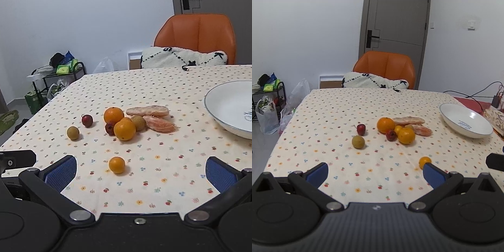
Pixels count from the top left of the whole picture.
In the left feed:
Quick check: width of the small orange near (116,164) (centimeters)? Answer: 2.5 cm
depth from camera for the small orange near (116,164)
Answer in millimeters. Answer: 291 mm
